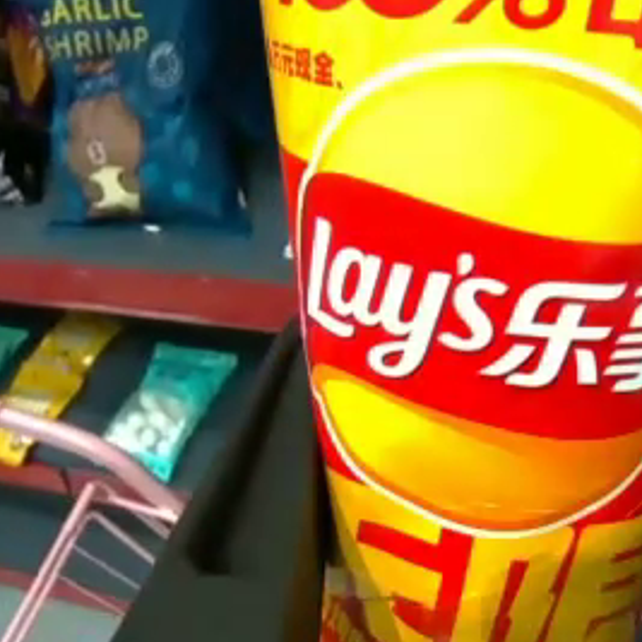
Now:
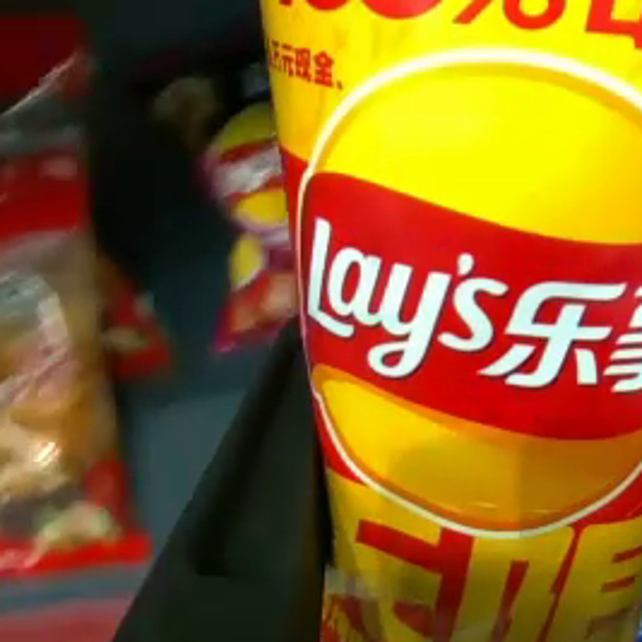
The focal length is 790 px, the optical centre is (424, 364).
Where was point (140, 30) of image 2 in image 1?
out of view
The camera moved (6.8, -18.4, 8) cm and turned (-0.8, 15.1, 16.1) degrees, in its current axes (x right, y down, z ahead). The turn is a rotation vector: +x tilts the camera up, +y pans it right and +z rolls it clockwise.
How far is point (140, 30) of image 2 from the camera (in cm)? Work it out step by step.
In image 1: out of view, so can't triangulate
Depth by eye ≈ 51.8 cm
